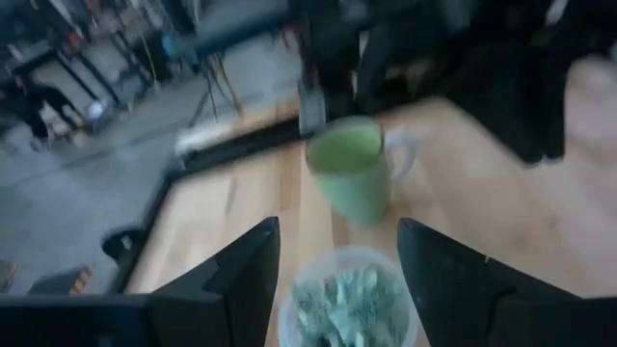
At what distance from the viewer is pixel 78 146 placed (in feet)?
10.829

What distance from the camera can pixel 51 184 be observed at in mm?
2834

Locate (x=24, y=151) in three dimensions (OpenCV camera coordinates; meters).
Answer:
(-3.293, -0.308, 3.553)

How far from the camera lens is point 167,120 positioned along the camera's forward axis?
2906 millimetres

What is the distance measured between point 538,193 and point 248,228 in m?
0.341

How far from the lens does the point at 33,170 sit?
317.8 cm

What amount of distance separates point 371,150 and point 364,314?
158 millimetres

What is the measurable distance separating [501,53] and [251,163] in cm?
41.7

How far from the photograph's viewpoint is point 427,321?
0.278 feet

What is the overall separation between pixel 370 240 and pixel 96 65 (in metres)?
3.974

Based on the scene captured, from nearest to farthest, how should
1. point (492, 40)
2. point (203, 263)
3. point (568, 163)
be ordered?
point (203, 263)
point (492, 40)
point (568, 163)

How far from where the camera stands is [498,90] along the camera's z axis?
0.186 meters

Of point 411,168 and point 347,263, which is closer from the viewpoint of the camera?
point 347,263

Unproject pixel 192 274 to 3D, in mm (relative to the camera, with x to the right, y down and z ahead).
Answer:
(-25, 20, 67)

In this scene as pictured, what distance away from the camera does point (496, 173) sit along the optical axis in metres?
0.347

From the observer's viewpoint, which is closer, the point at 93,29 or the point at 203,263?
the point at 203,263

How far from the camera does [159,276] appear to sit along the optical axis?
16.74 inches
